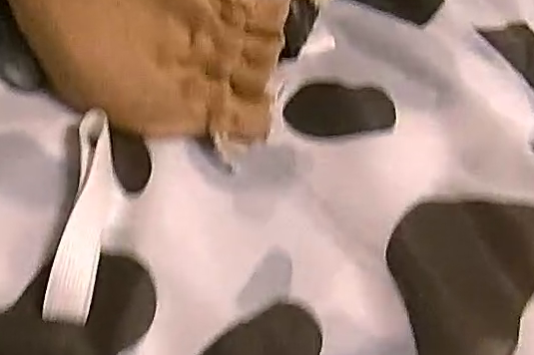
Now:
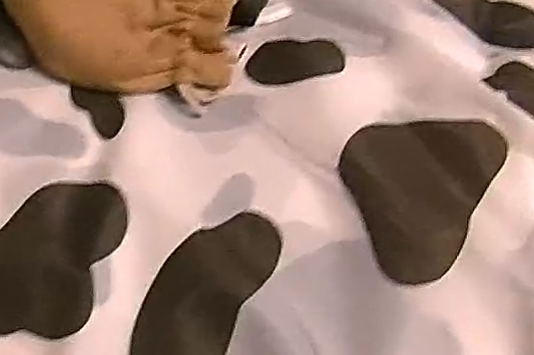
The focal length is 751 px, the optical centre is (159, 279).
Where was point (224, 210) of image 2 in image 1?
[260, 296]
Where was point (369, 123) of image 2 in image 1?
[421, 199]
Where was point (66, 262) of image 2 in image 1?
[87, 350]
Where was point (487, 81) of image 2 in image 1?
out of view
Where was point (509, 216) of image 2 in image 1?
out of view
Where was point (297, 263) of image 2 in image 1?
out of view
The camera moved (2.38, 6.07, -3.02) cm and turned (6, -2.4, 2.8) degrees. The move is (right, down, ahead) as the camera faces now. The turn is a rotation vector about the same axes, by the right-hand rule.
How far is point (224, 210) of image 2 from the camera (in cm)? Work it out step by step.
In image 1: (260, 296)
Lens distortion: small
With the camera's turn undone = (260, 296) rotated by (-6, 2.4, -2.8) degrees = (296, 370)
Shift in y = 370 - 210 = 160 px
Pixels from centre = 370 - 279 = 91 px
Depth = (focal length · move down - pixels from centre · move ahead) / shift = (751 · 6.07 - 91 · (-3.02)) / 160 = (4558.57 - (-274.82)) / 160 = 4833.39 / 160 = 30.2 cm
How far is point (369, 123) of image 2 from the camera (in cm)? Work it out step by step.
In image 1: (421, 199)
Lens distortion: too large to triangulate
Estimated depth ≈ 31.7 cm
